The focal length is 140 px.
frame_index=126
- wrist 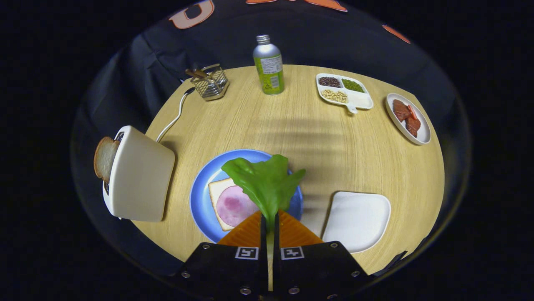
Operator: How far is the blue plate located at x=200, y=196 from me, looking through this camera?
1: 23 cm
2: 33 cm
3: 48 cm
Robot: 1
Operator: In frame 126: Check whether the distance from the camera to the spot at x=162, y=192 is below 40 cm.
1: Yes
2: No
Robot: 1
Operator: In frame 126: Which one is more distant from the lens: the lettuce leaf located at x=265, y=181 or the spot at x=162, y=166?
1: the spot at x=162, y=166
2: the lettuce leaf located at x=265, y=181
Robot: 1
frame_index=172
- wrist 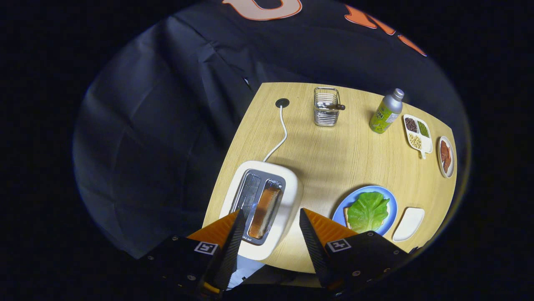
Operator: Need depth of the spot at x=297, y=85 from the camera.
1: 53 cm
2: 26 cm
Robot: 1
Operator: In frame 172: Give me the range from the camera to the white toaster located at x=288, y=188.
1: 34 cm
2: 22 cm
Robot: 2
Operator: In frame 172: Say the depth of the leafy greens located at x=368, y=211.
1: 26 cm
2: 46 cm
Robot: 1
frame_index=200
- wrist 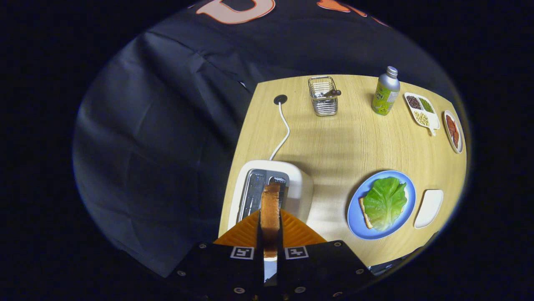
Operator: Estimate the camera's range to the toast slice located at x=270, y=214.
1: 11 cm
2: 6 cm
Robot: 1
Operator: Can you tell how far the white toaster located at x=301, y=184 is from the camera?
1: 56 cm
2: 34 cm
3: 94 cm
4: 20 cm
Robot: 4
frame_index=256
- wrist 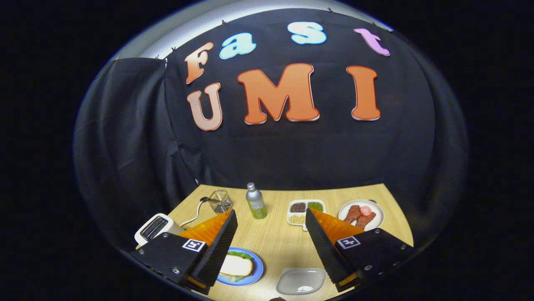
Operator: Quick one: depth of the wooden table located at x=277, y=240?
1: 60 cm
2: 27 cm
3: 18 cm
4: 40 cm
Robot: 4
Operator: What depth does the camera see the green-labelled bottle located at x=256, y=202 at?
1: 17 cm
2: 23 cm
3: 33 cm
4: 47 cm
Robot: 4
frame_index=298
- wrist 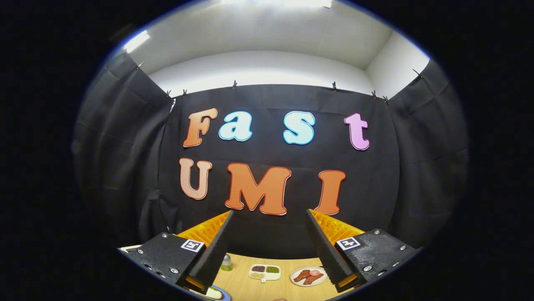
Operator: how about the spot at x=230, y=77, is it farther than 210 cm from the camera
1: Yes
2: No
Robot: 2
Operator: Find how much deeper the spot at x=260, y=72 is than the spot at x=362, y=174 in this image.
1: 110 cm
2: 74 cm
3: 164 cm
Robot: 2
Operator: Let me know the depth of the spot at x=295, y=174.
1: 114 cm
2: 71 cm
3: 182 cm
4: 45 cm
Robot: 2
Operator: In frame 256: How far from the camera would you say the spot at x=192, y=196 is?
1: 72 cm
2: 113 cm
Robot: 1
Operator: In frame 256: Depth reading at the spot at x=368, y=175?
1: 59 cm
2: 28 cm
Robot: 1
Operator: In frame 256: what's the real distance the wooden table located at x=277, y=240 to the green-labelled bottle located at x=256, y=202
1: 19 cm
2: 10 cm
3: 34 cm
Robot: 1
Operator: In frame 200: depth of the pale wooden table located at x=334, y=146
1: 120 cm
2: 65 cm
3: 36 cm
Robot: 3
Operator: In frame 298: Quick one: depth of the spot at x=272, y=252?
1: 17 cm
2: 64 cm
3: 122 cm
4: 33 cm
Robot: 2
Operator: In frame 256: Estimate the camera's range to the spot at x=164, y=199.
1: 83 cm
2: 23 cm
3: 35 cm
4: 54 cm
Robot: 1
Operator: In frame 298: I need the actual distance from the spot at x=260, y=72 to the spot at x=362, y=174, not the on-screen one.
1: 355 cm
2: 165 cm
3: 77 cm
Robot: 2
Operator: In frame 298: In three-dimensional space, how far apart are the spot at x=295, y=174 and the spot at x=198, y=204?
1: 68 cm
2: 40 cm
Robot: 1
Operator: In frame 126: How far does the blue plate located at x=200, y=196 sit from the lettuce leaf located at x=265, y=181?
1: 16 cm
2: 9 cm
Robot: 1
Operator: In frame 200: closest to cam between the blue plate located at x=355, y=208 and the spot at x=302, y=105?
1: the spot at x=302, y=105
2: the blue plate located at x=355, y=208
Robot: 2
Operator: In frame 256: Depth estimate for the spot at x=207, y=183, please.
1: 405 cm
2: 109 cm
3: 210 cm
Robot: 2
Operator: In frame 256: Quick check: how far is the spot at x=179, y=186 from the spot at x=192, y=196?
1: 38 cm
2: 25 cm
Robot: 1
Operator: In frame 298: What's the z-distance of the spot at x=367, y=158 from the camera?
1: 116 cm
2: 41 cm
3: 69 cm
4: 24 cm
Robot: 3
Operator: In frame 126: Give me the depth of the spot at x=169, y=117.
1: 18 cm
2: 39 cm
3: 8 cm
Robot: 2
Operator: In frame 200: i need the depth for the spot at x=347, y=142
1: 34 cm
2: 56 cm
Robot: 1
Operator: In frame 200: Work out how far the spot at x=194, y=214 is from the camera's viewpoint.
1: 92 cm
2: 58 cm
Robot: 2
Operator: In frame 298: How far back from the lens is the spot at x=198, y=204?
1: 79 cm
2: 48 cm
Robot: 1
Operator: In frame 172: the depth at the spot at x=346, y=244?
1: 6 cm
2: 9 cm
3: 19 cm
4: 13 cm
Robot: 1
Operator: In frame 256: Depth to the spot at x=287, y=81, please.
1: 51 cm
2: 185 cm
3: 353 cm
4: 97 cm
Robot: 1
